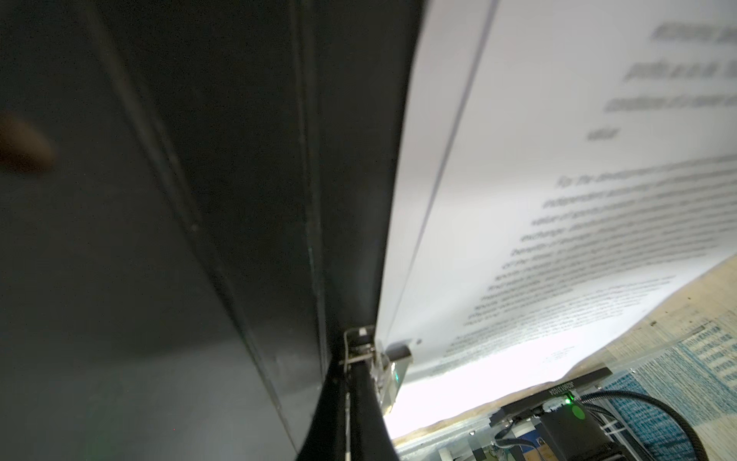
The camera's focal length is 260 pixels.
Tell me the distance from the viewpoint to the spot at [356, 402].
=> approx. 76 mm
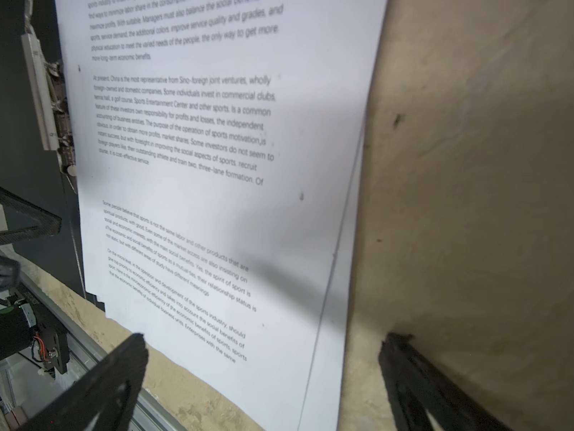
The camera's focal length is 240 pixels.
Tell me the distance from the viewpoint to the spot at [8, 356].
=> approx. 285 mm
